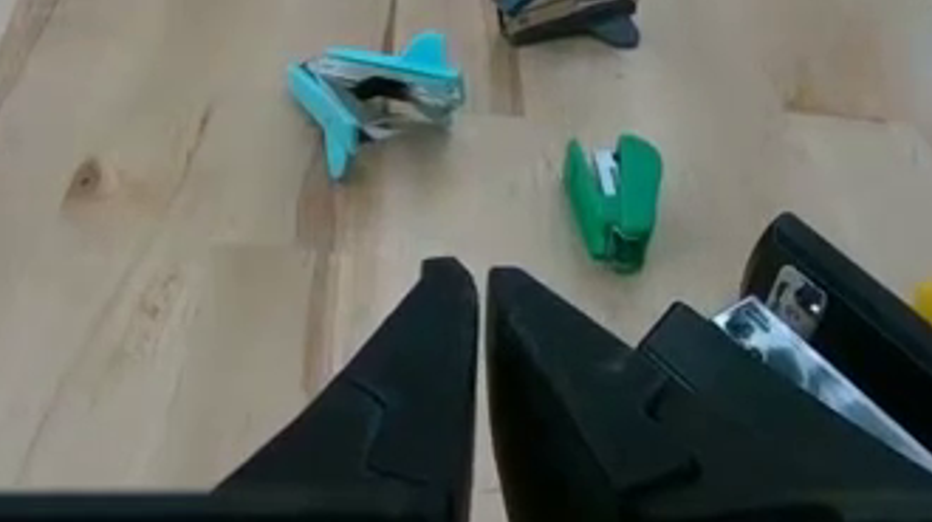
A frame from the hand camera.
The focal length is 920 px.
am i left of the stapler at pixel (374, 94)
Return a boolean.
False

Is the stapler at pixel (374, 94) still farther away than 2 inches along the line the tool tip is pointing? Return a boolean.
True

